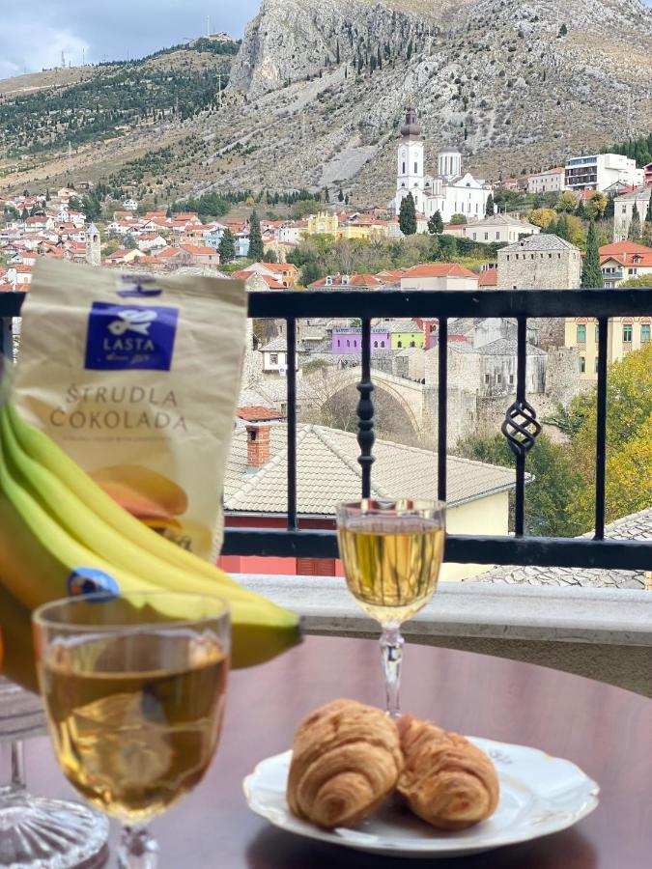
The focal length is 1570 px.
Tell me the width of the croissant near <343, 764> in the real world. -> ~6.2 centimeters
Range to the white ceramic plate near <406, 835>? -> ~87.4 centimeters
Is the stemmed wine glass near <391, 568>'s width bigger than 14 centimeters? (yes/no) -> No
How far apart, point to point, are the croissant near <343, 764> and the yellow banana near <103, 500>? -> ~19.7 centimeters
